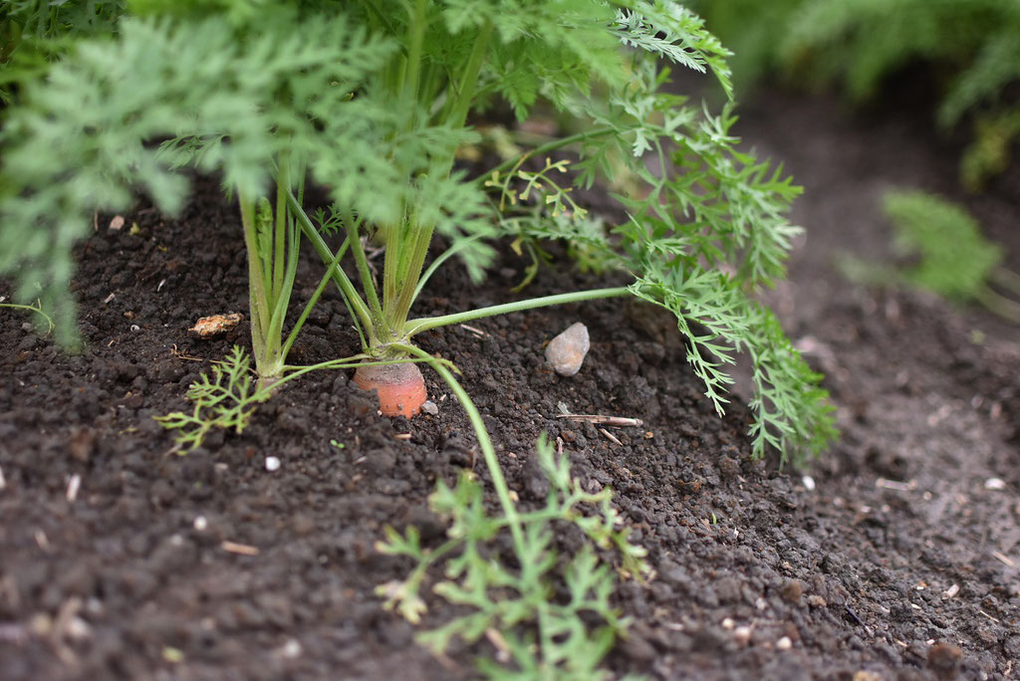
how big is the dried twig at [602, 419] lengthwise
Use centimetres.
approx. 4.5 centimeters

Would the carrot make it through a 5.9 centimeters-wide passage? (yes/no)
yes

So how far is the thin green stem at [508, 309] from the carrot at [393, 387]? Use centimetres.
approx. 6.4 centimeters

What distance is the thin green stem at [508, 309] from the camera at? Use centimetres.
approx. 52.6 centimeters

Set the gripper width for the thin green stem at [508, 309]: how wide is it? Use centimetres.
approx. 0.4 centimeters

